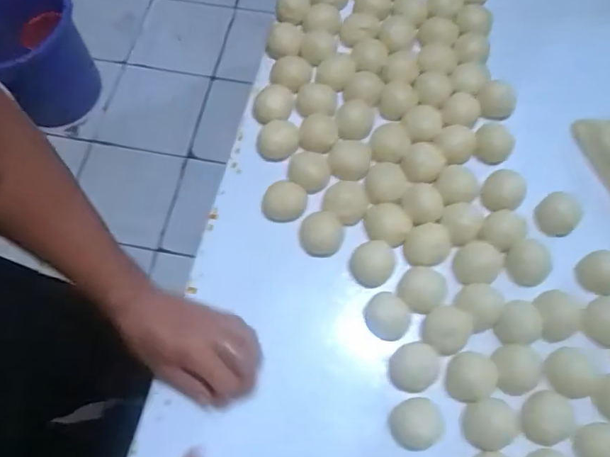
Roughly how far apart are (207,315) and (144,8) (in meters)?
1.69

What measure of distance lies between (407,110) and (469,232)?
0.564 feet

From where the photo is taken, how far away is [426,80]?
61.8 centimetres

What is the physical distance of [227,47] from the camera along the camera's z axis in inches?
67.17

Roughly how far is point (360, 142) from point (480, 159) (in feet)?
0.49

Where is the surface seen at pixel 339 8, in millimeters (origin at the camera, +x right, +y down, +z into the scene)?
(48, -310, 679)

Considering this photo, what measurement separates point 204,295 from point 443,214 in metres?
0.29

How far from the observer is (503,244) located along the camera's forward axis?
54.1 cm

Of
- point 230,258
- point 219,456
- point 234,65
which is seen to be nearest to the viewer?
point 219,456

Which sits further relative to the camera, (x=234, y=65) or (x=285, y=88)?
(x=234, y=65)

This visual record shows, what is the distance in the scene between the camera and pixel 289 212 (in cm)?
57.0

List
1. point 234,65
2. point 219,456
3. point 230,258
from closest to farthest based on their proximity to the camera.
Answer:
point 219,456, point 230,258, point 234,65

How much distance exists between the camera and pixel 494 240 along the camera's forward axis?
1.774 feet

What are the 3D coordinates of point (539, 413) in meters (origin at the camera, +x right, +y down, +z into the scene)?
(0.227, 0.179, 0.475)

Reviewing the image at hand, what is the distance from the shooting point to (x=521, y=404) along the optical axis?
48.7cm

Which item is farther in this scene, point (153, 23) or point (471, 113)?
point (153, 23)

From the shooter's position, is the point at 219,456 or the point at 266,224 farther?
the point at 266,224

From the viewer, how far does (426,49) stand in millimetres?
636

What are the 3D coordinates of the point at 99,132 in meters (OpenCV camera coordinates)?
(-0.655, -0.306, 1.557)

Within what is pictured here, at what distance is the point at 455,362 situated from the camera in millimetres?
504

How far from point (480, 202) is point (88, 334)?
0.52 metres

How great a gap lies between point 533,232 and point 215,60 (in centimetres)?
138.9

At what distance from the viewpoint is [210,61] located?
5.492 ft
